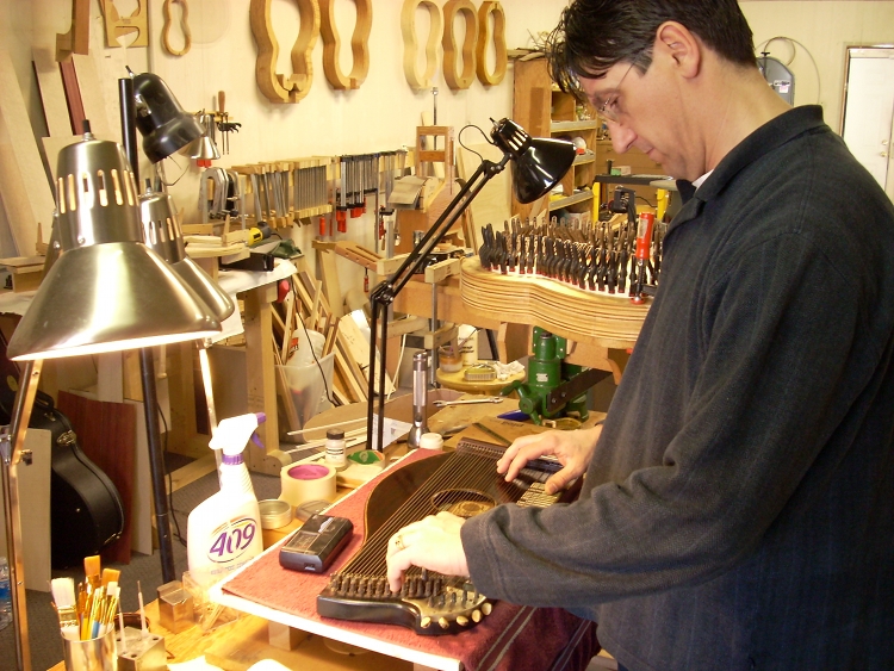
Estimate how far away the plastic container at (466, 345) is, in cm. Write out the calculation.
Endpoints: (468, 325), (467, 365)
Actual span ≈ 21.0 cm
Apparent span = √((468 - 467)² + (365 - 325)²) = 40 px
Focal length ≈ 840 px
Depth = focal length × actual span / apparent span = 840 × 21.0 / 40 = 441.0 cm
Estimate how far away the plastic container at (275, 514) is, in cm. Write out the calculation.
Endpoints: (259, 514), (292, 514)
Actual span ≈ 5.9 cm
Apparent span = 292 - 259 = 33 px
Depth = focal length × actual span / apparent span = 840 × 5.9 / 33 = 150.2 cm
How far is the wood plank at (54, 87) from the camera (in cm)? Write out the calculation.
Endpoints: (42, 47), (61, 137)
Actual span ≈ 36.3 cm
Apparent span = √((61 - 42)² + (137 - 47)²) = 92 px
Depth = focal length × actual span / apparent span = 840 × 36.3 / 92 = 331.4 cm
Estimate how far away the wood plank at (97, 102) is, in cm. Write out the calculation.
Endpoints: (80, 55), (104, 138)
Actual span ≈ 35.4 cm
Apparent span = √((104 - 80)² + (138 - 55)²) = 86 px
Depth = focal length × actual span / apparent span = 840 × 35.4 / 86 = 345.8 cm
